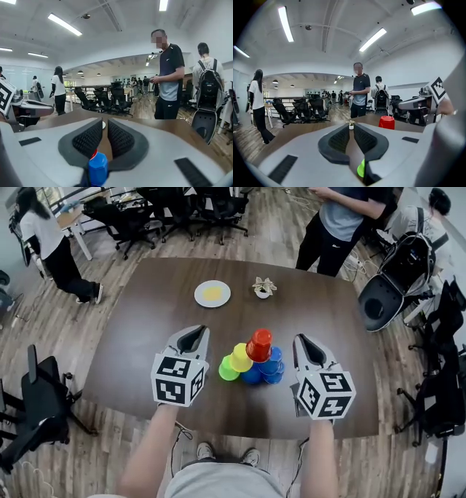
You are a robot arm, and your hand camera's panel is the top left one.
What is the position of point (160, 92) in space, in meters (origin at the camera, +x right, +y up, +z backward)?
(0.632, 0.000, -0.951)

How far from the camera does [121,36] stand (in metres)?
2.399

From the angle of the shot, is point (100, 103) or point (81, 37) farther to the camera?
point (81, 37)

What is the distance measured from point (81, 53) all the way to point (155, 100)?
5074 mm

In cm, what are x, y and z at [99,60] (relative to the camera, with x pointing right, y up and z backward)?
(-75.1, 147.1, -288.6)

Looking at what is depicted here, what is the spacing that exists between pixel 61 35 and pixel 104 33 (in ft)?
7.035

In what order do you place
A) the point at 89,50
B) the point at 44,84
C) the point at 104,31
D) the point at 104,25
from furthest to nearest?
the point at 44,84 → the point at 89,50 → the point at 104,31 → the point at 104,25

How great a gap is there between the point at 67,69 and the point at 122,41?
3.731m

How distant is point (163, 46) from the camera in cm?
72.6

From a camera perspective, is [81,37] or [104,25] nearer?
[104,25]

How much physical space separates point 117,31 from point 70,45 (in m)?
2.888

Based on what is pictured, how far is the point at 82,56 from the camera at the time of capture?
3.133 m

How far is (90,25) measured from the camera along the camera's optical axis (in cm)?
197.5

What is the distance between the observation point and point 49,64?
363.6cm

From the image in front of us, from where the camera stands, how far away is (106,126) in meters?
0.537

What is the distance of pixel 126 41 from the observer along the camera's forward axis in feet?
7.851

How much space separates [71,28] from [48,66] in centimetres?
423.9

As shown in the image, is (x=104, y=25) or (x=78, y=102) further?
(x=78, y=102)

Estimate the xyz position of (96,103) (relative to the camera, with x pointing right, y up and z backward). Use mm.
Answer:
(-667, -344, -2340)

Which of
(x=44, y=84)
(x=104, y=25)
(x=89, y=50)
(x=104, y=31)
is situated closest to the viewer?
(x=104, y=25)

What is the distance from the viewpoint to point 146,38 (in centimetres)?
213.6

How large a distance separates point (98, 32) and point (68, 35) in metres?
1.519

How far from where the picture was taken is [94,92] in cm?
211.5
